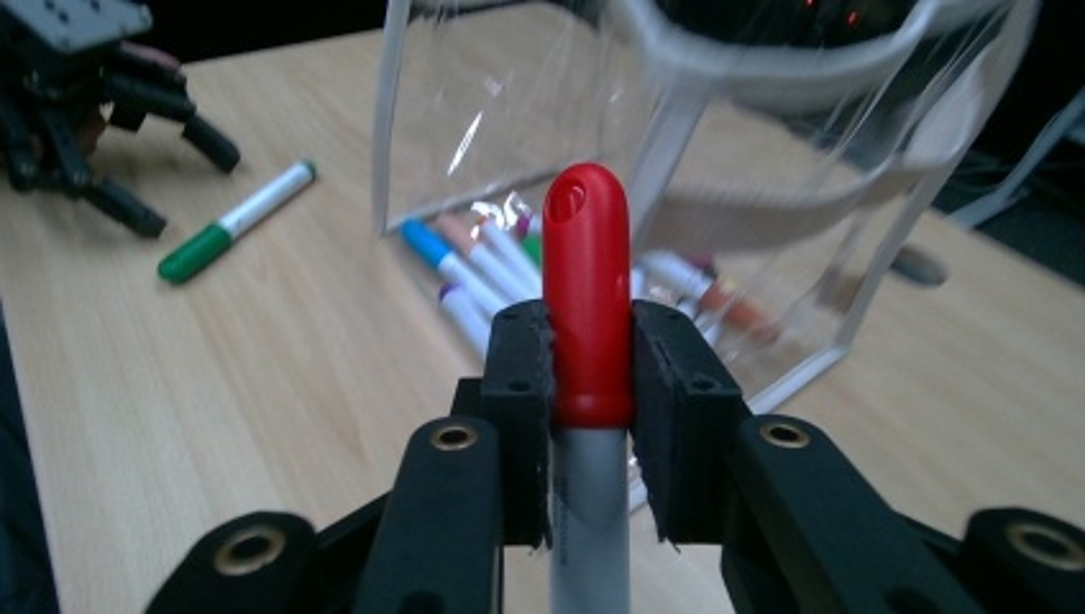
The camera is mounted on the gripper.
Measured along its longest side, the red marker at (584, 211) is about 4.9 centimetres.
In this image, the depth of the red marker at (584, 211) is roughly 10.2 centimetres.
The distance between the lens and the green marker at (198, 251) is 33.4 centimetres.
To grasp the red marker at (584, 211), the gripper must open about 1.6 centimetres.
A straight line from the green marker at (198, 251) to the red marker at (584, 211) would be 31.6 centimetres long.
